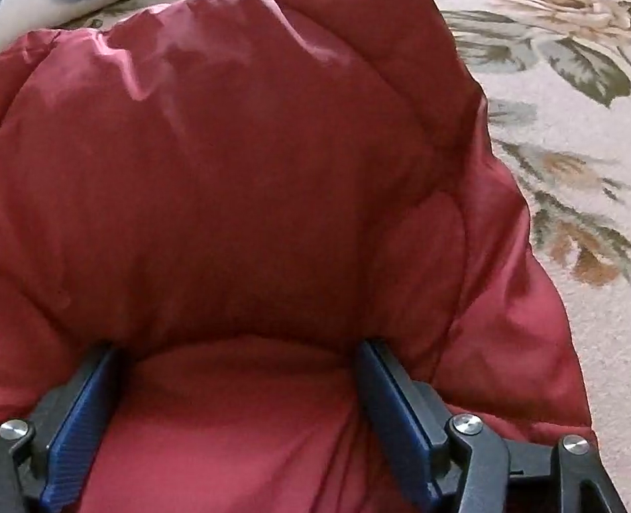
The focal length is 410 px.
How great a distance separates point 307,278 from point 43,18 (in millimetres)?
616

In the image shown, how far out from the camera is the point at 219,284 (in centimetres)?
10.9

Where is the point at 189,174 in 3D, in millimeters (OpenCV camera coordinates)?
(-32, -21, 101)

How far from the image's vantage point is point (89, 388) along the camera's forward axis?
0.08 m

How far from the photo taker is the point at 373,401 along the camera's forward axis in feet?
0.34

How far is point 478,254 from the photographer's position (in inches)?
4.51

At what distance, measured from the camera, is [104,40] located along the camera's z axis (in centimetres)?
10.7

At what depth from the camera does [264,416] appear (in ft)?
0.35

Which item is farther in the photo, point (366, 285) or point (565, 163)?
point (565, 163)

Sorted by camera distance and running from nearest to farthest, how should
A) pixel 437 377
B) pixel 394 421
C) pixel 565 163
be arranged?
pixel 394 421 < pixel 437 377 < pixel 565 163

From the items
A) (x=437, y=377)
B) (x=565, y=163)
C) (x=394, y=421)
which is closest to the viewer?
(x=394, y=421)

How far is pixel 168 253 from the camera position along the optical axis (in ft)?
0.34

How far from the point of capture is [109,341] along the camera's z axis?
0.10 meters

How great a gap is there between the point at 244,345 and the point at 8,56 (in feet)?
0.43

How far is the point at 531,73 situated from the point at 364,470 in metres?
0.26

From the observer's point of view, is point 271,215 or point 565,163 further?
point 565,163

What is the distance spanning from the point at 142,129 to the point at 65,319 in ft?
0.20

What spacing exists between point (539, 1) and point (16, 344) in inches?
17.90

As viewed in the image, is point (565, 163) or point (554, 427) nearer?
point (554, 427)

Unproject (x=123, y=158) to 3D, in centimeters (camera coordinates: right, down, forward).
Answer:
(-5.0, -2.6, 9.7)

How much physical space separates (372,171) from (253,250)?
0.131 ft

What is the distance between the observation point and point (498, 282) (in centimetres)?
11.0

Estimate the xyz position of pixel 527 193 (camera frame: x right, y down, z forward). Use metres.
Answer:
(0.107, -0.029, 0.182)
